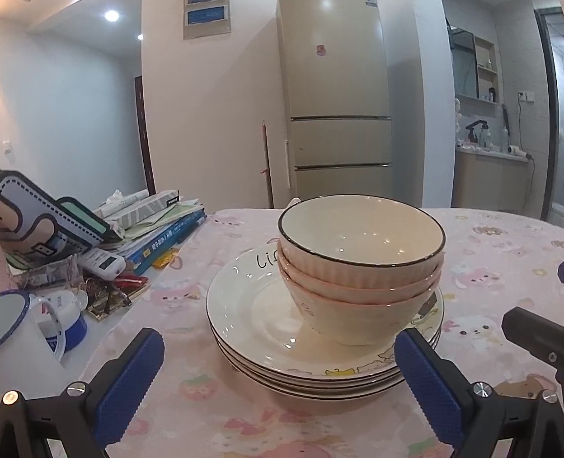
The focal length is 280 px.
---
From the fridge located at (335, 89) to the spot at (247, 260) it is 1.20 meters.
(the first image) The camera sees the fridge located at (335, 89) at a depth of 1.21 meters.
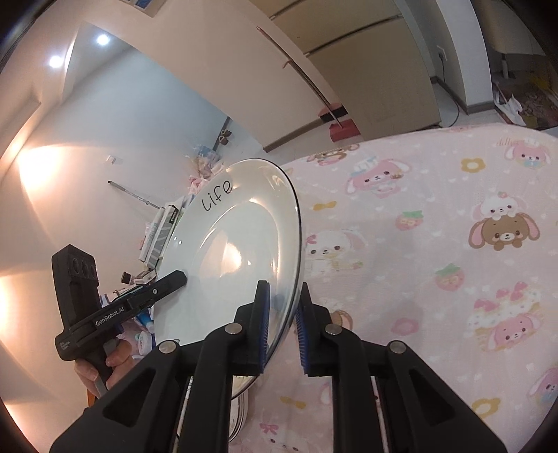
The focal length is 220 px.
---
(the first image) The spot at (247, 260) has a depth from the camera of 0.29 meters.
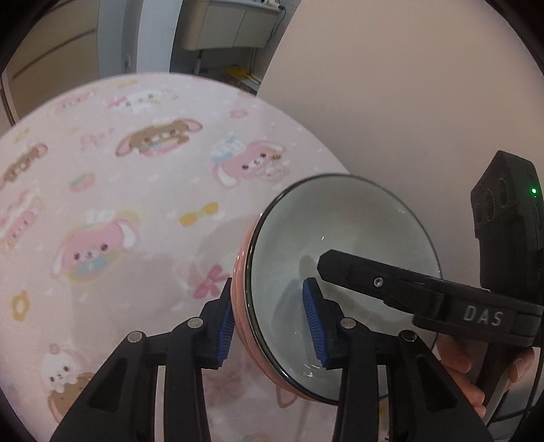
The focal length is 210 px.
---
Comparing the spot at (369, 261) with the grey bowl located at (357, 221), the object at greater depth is the grey bowl located at (357, 221).
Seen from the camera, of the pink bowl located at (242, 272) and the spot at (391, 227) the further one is the spot at (391, 227).
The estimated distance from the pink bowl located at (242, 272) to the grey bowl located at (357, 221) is 0.08 meters.
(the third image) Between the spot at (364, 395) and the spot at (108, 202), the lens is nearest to the spot at (364, 395).
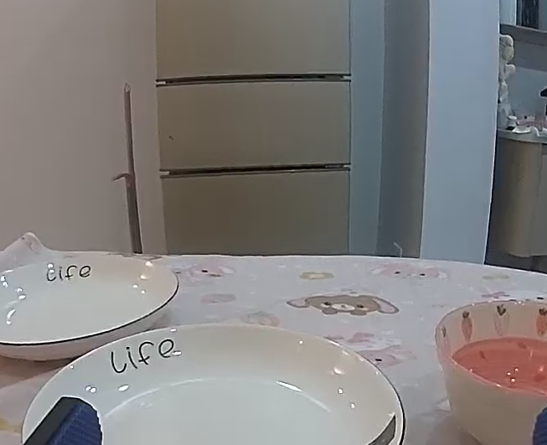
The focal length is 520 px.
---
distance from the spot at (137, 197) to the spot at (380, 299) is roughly 1.34 meters
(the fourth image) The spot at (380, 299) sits 0.48 meters from the camera.
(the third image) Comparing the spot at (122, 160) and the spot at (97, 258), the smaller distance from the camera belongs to the spot at (97, 258).
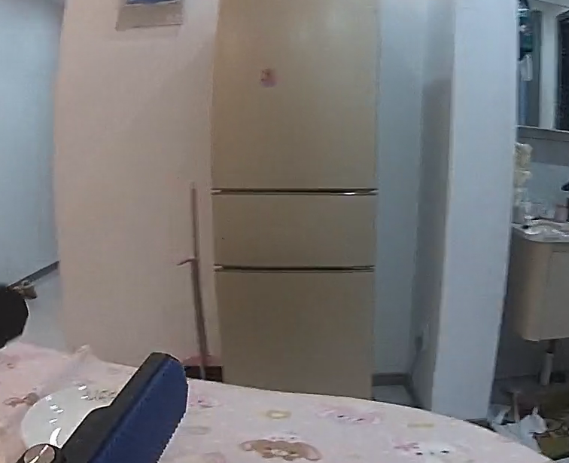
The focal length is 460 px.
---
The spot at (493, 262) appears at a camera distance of 1.49 meters.
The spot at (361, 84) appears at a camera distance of 1.36 meters.
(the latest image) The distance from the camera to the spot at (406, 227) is 1.94 meters.
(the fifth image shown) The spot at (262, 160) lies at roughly 1.42 meters from the camera.
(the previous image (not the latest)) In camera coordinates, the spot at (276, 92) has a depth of 1.34 meters.
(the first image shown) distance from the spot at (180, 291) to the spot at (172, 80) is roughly 1.73 meters
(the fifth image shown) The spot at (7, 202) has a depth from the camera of 3.17 meters.
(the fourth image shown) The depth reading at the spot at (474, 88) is 1.44 meters.
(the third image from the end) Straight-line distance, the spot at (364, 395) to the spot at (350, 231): 0.10 meters.
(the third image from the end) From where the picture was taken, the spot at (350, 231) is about 0.12 meters away.
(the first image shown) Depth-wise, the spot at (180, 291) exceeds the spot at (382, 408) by 0.17 meters.
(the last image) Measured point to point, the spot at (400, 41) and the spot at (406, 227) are 0.80 meters apart.
